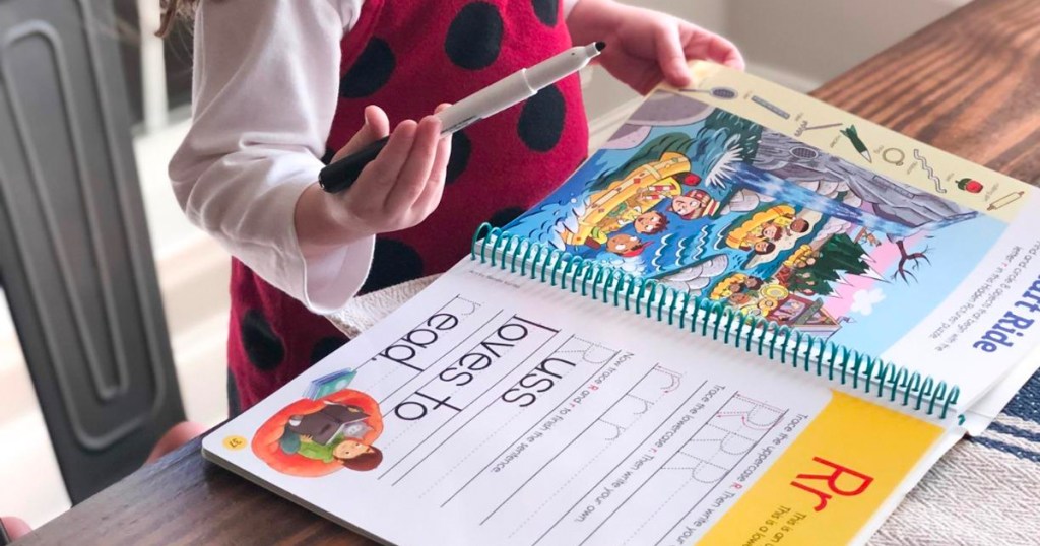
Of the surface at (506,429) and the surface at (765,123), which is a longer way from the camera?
Measured from the camera, the farther of the surface at (506,429) and the surface at (765,123) is the surface at (765,123).
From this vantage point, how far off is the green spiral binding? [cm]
The picture puts the green spiral binding at a depth of 77.0 cm.
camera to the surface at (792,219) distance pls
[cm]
From where the picture was taken, the surface at (792,219) is about 83.8 cm away.
